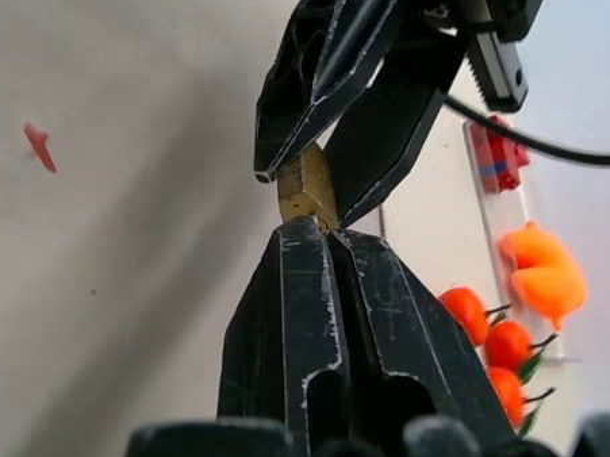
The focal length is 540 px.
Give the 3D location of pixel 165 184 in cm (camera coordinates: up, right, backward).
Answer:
(1.4, -4.4, -16.7)

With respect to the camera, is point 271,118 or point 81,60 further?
point 81,60

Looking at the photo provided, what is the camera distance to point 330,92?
0.107 metres

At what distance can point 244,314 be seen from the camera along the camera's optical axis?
0.075 metres

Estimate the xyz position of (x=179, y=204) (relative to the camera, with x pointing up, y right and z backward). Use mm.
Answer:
(8, -40, -169)

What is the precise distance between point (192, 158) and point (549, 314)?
1.428 ft

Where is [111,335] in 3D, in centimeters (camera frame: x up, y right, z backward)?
(-2.7, -4.9, -13.5)

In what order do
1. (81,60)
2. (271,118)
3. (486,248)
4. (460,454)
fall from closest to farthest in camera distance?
1. (460,454)
2. (271,118)
3. (81,60)
4. (486,248)

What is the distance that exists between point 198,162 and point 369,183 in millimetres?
69

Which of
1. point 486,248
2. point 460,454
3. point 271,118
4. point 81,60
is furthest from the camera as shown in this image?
point 486,248

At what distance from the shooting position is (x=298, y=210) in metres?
0.121

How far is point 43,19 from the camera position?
145 mm

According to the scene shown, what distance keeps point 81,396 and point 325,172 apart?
80mm

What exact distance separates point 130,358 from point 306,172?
0.066 m

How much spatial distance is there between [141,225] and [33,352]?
4.8 centimetres

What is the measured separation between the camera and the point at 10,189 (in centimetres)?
12.4

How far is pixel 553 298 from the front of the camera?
50.7 centimetres

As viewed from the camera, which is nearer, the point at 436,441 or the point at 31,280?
the point at 436,441

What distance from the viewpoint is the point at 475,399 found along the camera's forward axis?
6.2 cm

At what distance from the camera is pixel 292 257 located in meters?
0.077

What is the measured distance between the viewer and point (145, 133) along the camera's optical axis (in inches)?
6.55

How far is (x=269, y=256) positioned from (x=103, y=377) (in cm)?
7.3

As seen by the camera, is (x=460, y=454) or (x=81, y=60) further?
(x=81, y=60)
